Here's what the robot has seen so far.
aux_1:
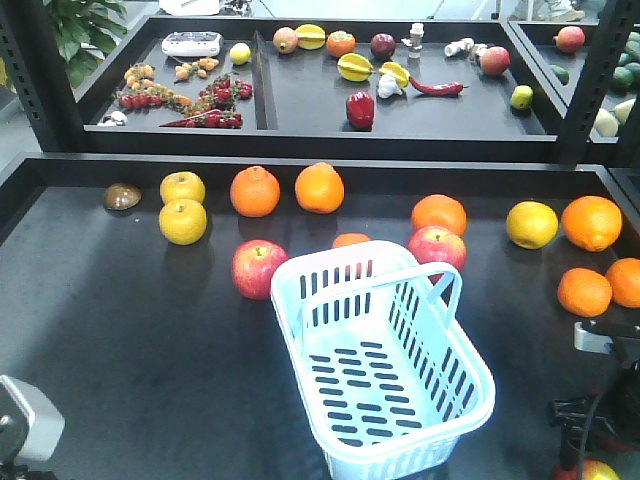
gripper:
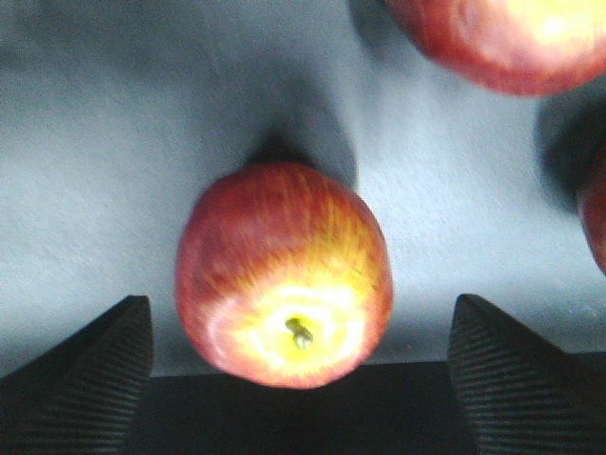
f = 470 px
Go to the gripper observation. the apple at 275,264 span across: 6.8 centimetres
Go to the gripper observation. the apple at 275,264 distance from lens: 13.6 centimetres
